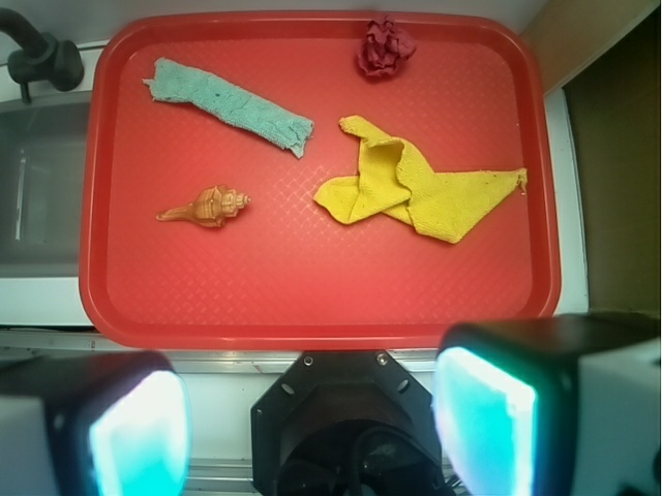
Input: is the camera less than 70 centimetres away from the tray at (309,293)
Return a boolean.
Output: true
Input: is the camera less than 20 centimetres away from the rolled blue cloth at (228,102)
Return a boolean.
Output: false
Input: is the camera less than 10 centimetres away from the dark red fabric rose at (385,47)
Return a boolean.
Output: false
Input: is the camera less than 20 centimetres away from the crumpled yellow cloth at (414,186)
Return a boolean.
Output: false
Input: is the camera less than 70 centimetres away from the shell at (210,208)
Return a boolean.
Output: true
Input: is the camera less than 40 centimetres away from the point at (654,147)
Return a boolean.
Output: true
